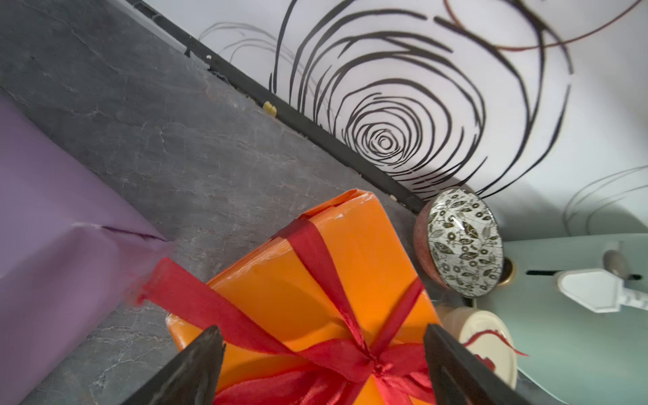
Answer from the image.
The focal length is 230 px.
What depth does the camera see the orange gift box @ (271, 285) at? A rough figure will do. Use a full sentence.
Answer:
From the lens, the orange gift box @ (271, 285) is about 13cm away.
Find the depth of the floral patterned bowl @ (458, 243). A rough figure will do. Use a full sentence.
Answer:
The depth of the floral patterned bowl @ (458, 243) is 30cm.
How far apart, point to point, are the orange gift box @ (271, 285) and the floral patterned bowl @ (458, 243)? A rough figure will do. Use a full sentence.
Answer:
The actual distance between the orange gift box @ (271, 285) and the floral patterned bowl @ (458, 243) is close to 27cm.
